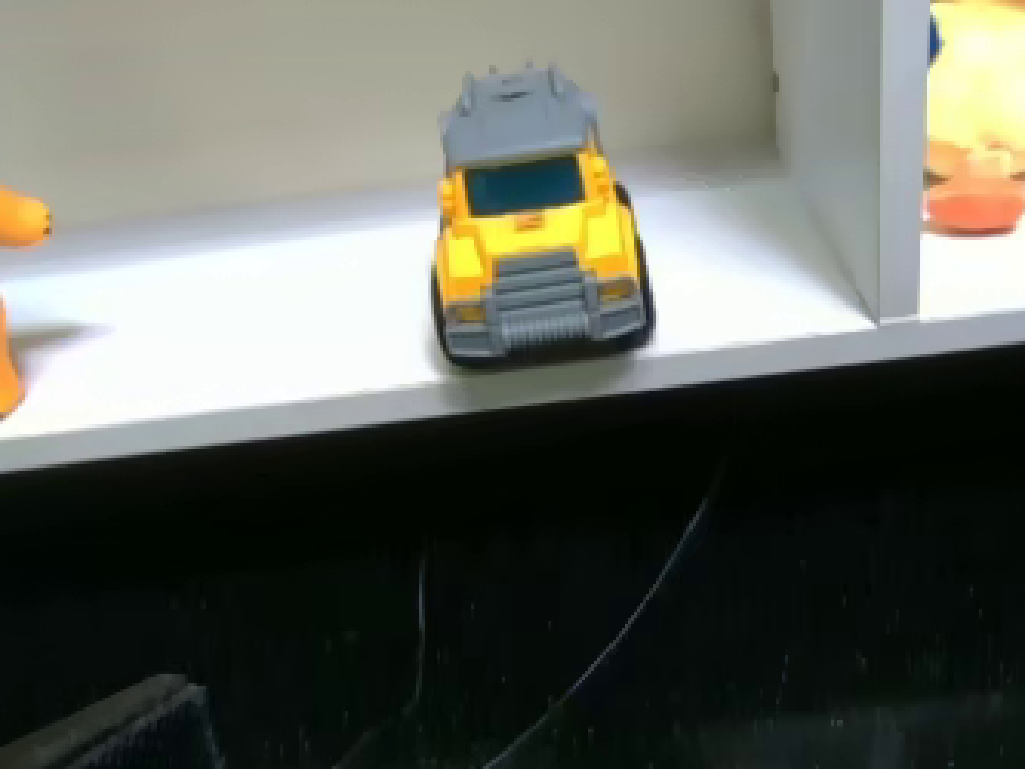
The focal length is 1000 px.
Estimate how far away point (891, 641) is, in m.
0.317
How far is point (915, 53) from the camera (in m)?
0.261
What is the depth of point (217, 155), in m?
0.445
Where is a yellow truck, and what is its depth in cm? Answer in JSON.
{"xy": [540, 219], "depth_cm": 27.6}
